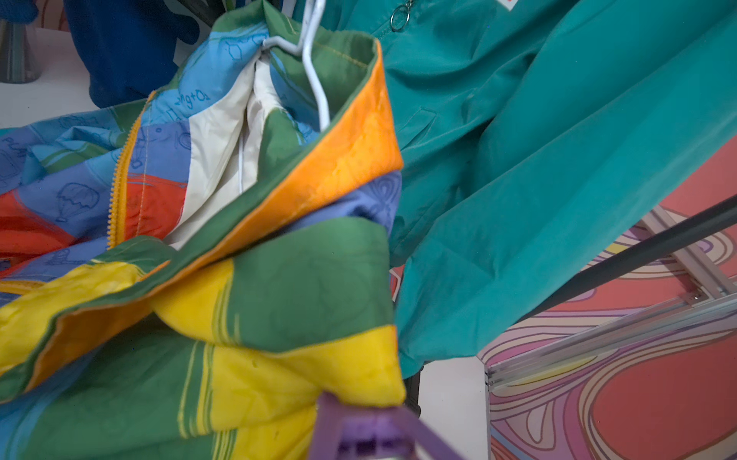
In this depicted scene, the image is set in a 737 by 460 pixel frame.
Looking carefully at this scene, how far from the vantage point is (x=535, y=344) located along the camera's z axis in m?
0.640

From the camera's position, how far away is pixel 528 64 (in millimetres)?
161

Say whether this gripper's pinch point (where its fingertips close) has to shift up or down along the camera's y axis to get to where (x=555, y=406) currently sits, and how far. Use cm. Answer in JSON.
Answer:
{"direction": "down", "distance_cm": 30.2}

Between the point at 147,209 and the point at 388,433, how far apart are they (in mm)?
193

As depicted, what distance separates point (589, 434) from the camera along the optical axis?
0.468 metres

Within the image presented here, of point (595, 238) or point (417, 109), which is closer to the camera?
point (595, 238)

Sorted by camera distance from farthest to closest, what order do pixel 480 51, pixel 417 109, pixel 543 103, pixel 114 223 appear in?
pixel 417 109 → pixel 480 51 → pixel 114 223 → pixel 543 103

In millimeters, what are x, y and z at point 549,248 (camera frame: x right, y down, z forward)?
(93, 9, 124)

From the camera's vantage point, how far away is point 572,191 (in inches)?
4.62

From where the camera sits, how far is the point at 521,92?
0.150m

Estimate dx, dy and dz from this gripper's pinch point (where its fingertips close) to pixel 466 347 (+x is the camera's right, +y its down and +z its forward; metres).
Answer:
(0.062, 0.012, 0.051)

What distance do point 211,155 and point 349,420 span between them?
0.592 ft

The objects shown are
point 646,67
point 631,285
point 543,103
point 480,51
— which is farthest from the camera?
point 631,285

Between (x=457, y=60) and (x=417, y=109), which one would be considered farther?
(x=417, y=109)

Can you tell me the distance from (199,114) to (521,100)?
0.690ft

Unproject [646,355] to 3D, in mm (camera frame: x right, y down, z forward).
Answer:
(555, 225, 492)

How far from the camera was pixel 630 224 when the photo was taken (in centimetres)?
11.9

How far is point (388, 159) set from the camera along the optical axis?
0.284 feet

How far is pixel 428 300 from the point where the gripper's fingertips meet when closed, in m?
0.081

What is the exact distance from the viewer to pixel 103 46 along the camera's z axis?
30.6 cm

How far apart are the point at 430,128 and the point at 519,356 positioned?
69.8cm

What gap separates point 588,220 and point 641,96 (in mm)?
49

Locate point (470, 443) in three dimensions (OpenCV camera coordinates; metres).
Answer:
(0.223, 0.388, 0.501)

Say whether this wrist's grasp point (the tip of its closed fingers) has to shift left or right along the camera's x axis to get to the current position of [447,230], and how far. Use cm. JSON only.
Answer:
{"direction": "right", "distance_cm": 5.8}

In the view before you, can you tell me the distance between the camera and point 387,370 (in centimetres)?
6.6

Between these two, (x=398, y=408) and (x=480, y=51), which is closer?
(x=398, y=408)

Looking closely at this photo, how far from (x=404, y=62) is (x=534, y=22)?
3.77 inches
